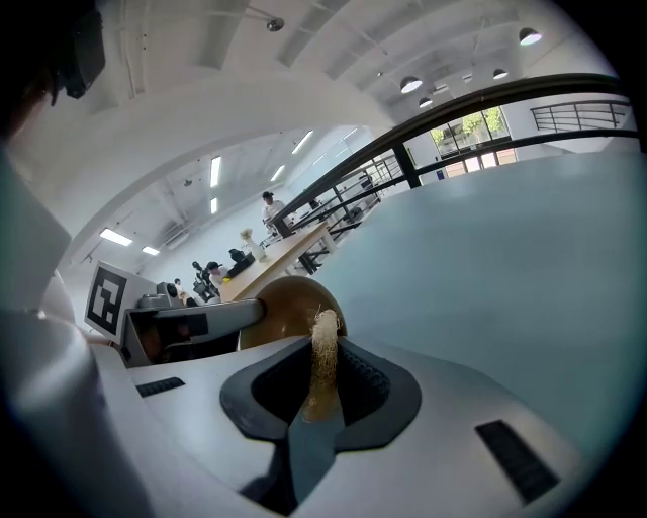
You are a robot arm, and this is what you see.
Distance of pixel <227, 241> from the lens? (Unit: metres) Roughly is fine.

4.8 meters

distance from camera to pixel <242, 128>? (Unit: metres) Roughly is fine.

1.6 meters

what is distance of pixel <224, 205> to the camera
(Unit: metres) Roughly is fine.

4.6 meters

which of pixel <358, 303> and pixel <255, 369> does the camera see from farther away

pixel <358, 303>

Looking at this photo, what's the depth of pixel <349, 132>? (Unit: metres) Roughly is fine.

4.5 meters

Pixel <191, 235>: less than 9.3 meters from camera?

yes

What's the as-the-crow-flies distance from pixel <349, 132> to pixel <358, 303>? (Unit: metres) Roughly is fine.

6.3 meters

